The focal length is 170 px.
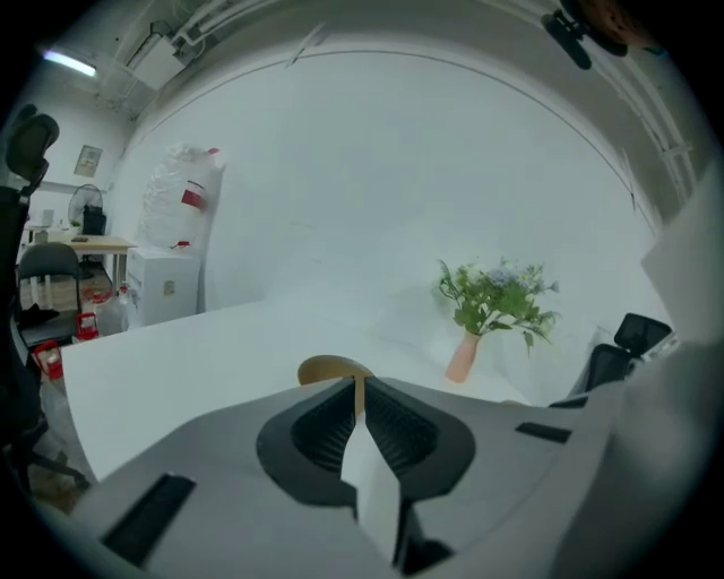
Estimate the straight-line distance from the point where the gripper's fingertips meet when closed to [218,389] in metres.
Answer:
0.235

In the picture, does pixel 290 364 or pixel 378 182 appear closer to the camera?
pixel 290 364

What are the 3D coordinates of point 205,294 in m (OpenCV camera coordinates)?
(-0.768, 0.017, 0.668)

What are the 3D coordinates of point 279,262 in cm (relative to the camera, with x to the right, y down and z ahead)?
(-30.3, -10.5, 59.6)

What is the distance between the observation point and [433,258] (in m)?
0.523

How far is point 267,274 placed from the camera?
1.992 ft

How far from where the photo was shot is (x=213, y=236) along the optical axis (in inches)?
25.06

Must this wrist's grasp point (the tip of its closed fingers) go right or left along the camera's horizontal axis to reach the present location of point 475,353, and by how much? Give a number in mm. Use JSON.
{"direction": "right", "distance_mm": 284}

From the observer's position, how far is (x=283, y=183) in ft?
1.872

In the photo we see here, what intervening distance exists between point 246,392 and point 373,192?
2.040ft

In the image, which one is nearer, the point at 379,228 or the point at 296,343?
the point at 296,343

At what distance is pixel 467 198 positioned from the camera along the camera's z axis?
48.9 cm

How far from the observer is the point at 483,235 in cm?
49.3

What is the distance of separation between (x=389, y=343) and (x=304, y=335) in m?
0.267

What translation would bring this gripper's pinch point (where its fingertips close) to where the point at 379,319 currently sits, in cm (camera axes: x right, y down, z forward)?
(5.3, 4.2, 45.2)

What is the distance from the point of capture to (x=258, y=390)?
0.685 feet

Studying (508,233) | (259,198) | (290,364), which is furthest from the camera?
(259,198)

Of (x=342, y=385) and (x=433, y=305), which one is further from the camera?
(x=433, y=305)

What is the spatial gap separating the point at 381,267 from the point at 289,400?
0.503 meters

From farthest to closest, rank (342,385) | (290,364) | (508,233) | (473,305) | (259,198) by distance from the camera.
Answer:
(259,198)
(508,233)
(473,305)
(290,364)
(342,385)

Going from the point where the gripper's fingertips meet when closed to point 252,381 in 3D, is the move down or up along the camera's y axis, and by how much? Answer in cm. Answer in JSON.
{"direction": "down", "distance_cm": 8.8}

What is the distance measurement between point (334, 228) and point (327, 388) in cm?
54.4

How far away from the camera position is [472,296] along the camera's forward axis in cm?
36.3

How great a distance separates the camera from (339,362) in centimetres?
27.3

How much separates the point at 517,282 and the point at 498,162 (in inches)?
22.18

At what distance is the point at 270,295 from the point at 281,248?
0.611 ft

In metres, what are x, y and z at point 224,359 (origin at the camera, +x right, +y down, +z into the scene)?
(-0.239, 0.120, 0.240)
